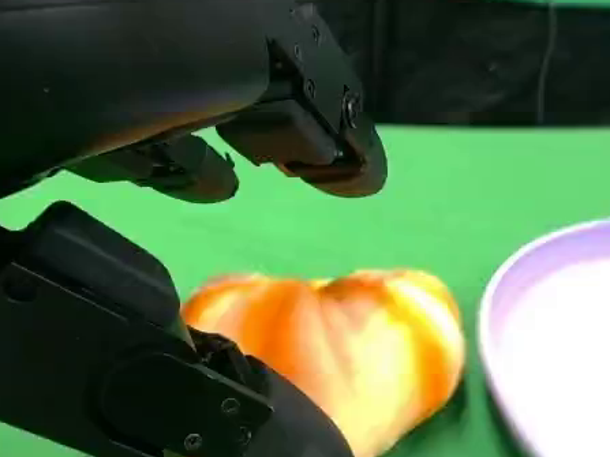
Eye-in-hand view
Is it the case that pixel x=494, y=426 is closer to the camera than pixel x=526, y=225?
yes
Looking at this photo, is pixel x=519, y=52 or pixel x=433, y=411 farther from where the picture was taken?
I'd go with pixel x=519, y=52.
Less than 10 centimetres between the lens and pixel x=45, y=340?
yes
